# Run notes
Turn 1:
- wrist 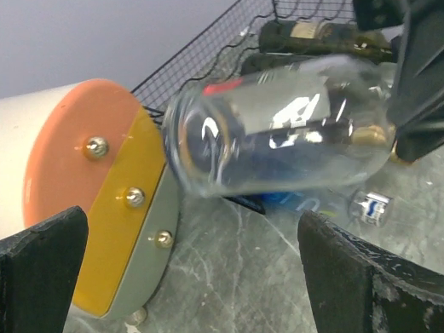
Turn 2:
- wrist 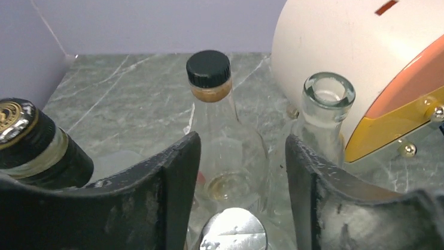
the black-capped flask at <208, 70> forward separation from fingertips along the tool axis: 0.041 m
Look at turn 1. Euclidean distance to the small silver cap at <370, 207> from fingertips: 0.284 m
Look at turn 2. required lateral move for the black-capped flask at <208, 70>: Left
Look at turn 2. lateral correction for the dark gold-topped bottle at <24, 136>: Left
